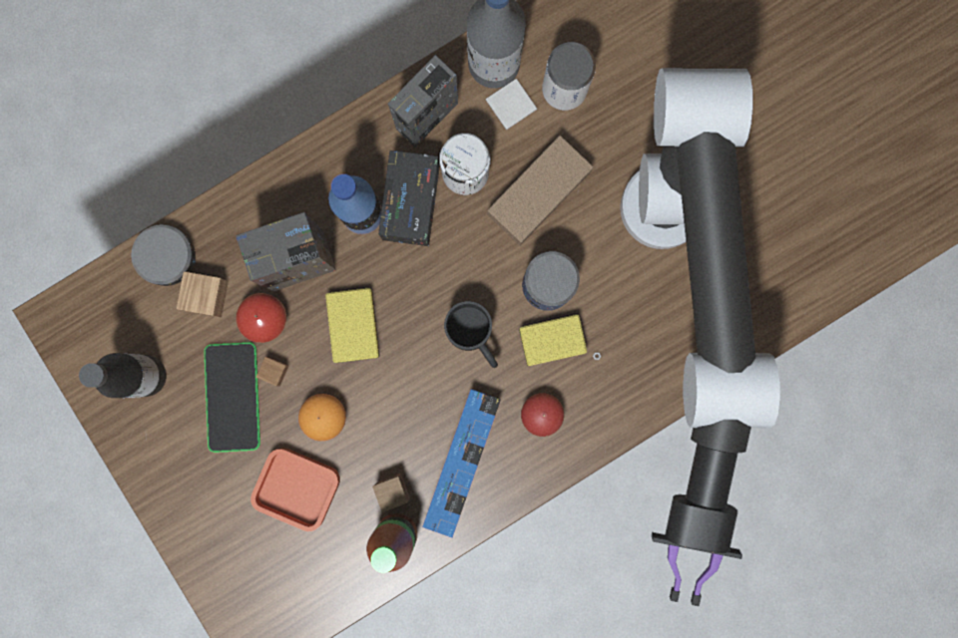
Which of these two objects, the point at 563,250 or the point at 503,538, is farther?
the point at 503,538

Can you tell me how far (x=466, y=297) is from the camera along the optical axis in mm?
1634

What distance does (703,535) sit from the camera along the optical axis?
4.595 ft

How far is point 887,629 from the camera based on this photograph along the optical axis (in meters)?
2.237

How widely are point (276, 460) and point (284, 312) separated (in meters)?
0.213

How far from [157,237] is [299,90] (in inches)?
30.70

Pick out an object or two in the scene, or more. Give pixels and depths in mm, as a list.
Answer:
- bottle (355, 203): 1464 mm

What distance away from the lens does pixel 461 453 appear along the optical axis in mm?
1582

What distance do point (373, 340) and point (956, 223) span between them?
859mm

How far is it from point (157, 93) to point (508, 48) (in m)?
1.084

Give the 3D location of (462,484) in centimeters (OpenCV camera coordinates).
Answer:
(-2.3, 23.2, 157.9)

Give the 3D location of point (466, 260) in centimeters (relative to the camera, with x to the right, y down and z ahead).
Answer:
(-1.8, -8.4, 163.7)

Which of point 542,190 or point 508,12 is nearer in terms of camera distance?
point 508,12

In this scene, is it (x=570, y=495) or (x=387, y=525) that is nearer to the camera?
(x=387, y=525)

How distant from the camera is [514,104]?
1644 mm

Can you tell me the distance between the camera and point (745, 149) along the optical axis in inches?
64.79

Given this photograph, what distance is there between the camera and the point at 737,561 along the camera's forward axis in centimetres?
224.4

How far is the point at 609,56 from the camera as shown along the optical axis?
5.423 ft
